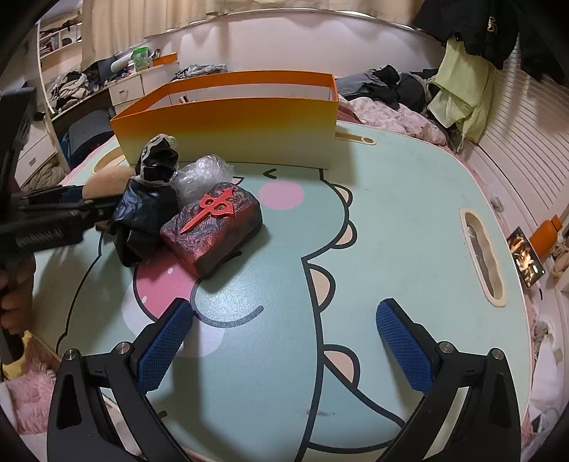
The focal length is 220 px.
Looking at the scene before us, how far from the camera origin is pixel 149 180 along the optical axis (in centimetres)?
12.1

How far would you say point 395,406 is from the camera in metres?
0.076

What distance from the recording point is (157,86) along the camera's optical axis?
1.033 m

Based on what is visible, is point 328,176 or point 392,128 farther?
point 392,128

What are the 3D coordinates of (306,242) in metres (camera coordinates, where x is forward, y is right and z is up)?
(0.140, 0.015, -0.003)

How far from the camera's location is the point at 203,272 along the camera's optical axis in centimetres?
11.5

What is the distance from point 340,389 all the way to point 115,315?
0.140 meters

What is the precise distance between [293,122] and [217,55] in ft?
5.056

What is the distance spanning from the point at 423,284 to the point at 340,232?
0.068 metres

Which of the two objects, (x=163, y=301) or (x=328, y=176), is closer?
(x=163, y=301)

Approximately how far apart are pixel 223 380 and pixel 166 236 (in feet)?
0.273

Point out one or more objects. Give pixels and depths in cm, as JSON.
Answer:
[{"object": "worktop", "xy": [409, 213], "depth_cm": 15.8}]

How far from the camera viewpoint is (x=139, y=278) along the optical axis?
121 millimetres

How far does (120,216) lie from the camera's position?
4.06 inches

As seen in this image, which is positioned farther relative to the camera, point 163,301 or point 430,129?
point 430,129

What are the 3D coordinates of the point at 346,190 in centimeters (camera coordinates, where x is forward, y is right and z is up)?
(17.2, 5.2, 3.9)

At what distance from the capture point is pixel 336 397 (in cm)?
8.3

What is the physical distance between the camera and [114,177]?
137 mm
